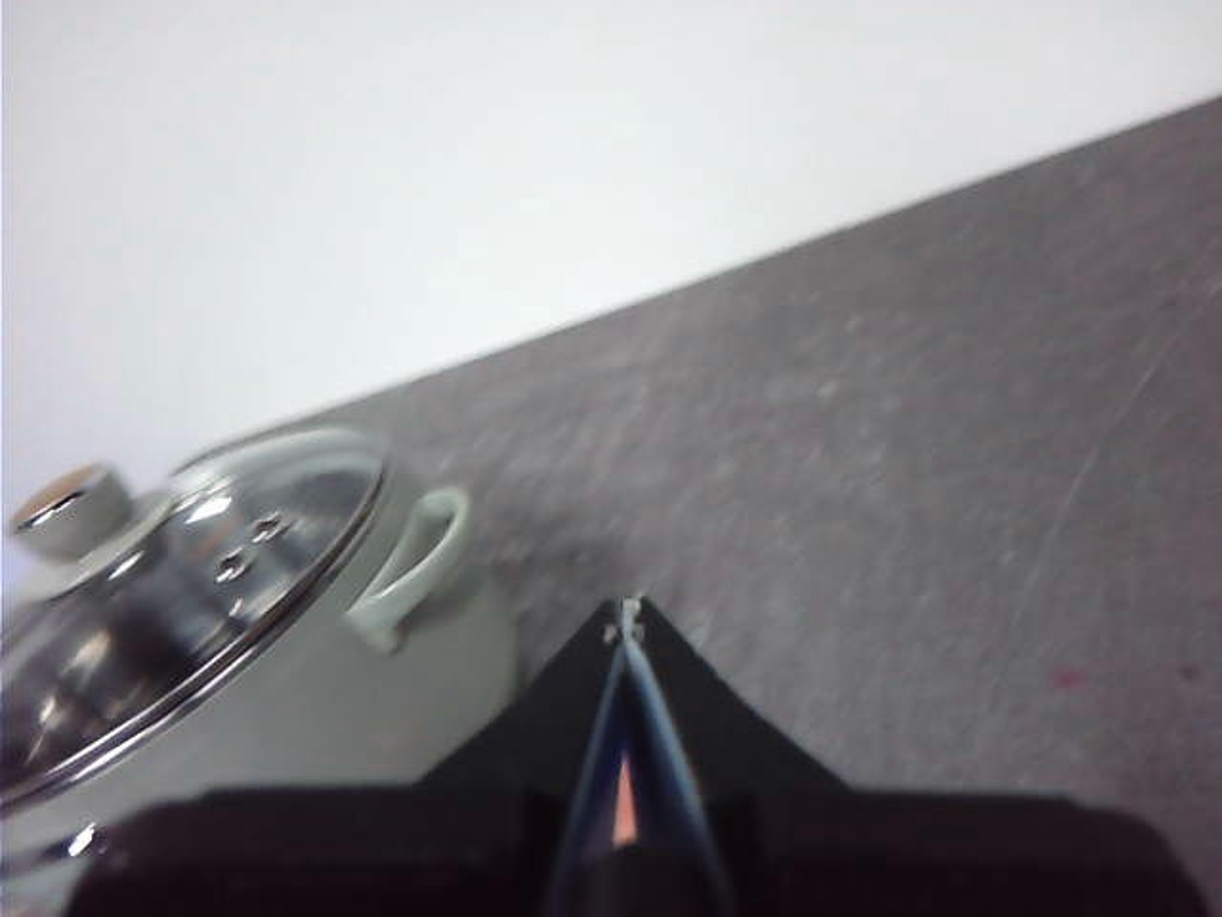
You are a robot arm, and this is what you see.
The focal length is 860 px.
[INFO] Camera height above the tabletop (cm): 26.9
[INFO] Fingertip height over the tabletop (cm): 18.7
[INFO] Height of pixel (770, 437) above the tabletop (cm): 0.0
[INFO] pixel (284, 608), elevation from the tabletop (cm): 13.7
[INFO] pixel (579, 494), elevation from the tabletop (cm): 0.0
